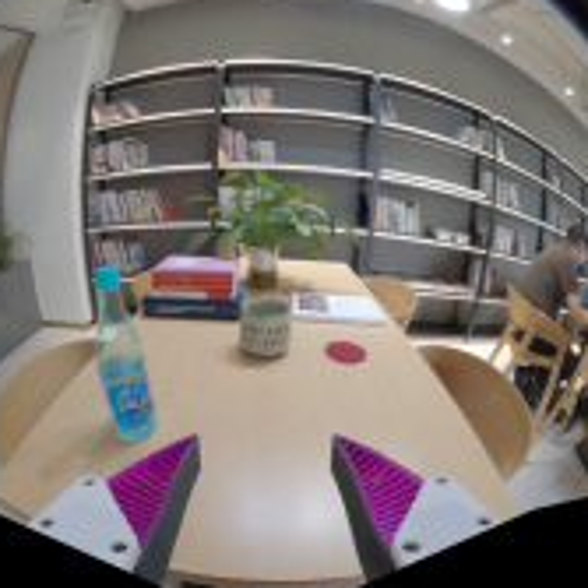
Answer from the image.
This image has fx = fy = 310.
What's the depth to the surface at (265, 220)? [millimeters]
802 mm

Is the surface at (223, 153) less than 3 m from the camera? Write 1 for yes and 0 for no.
1

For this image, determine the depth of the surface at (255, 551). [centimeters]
21.9 cm

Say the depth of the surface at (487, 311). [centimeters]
264.3 cm

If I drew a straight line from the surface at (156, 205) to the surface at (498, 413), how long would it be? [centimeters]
232.6 cm

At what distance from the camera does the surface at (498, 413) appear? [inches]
20.7 in

